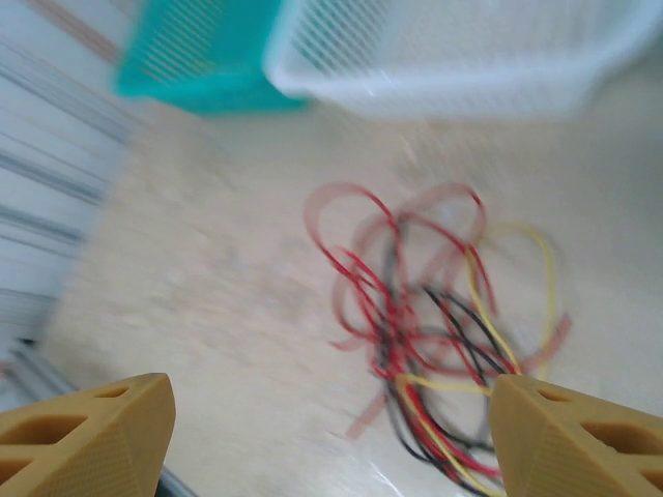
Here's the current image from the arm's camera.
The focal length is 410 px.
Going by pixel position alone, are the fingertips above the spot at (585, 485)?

yes

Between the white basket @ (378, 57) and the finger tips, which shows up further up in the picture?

the white basket @ (378, 57)

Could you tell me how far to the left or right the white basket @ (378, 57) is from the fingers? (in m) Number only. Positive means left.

-0.045

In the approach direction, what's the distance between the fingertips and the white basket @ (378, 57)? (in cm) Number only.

38.4

